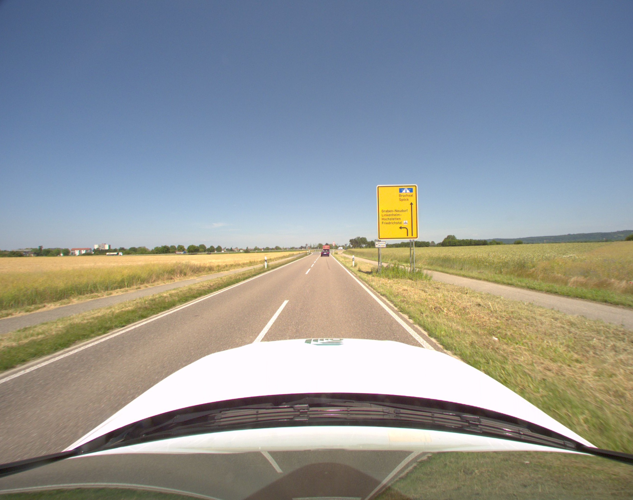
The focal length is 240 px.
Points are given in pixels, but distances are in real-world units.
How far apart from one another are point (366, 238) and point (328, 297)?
6.64 meters

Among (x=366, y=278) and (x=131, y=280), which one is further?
(x=131, y=280)

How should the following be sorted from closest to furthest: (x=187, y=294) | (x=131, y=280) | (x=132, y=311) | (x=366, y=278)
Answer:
(x=132, y=311) < (x=187, y=294) < (x=366, y=278) < (x=131, y=280)

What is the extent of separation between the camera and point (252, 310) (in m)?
6.14

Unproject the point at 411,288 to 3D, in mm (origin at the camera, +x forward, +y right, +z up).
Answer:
(9219, 3533, -1517)

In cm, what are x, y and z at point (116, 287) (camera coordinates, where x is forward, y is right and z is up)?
(1325, -1145, -216)

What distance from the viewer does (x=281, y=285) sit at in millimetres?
10318

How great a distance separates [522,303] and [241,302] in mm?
8222

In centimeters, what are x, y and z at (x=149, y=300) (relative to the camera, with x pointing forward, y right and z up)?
(771, -557, -168)

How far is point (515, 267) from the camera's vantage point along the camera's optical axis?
43.5ft

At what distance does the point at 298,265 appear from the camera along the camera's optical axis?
24.0 meters

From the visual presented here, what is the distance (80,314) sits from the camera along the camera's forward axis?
6.96 m

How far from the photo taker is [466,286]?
10792 mm

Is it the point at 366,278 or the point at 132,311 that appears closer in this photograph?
the point at 132,311

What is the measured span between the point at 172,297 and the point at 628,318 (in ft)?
40.7

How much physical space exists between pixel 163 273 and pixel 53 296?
7.17 metres

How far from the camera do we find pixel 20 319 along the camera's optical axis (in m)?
7.11

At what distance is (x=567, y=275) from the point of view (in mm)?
10927

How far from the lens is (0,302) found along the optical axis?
8.53 meters

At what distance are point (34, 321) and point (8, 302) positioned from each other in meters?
3.52

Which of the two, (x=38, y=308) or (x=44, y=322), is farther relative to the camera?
(x=38, y=308)

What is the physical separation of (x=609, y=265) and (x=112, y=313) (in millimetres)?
18608

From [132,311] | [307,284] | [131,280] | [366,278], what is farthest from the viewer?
[131,280]
